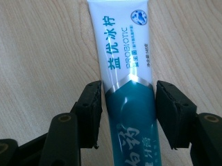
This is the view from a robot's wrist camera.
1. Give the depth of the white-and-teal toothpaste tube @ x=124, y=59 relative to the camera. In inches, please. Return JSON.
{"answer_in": 3.9}
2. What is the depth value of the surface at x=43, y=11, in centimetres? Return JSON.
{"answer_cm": 11.8}
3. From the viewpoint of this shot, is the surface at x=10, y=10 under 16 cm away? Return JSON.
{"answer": true}
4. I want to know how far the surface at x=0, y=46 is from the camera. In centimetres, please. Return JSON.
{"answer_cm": 11.8}
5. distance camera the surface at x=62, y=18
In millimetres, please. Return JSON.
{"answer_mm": 117}
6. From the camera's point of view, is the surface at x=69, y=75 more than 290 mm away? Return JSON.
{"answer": false}
